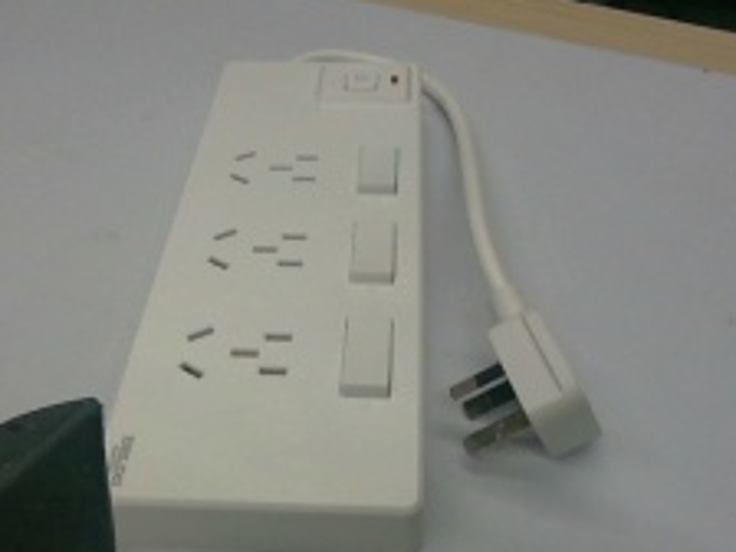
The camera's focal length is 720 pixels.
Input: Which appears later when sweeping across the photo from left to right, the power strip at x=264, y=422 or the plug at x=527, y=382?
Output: The plug.
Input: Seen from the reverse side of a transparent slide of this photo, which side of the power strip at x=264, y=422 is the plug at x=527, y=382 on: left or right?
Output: Left.
